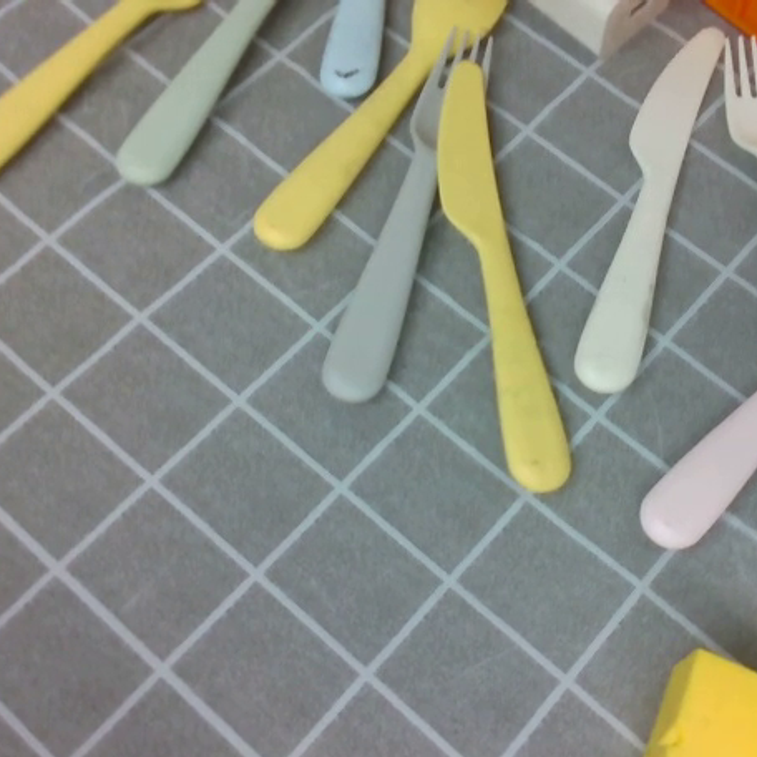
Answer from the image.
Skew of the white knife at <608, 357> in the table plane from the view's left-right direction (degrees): 71
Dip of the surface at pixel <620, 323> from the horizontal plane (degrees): 2
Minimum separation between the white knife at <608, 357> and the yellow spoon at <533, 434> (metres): 0.009
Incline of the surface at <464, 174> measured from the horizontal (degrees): 6
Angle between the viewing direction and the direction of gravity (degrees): 26
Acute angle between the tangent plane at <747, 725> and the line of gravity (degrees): 89
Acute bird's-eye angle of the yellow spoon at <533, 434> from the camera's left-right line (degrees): 82
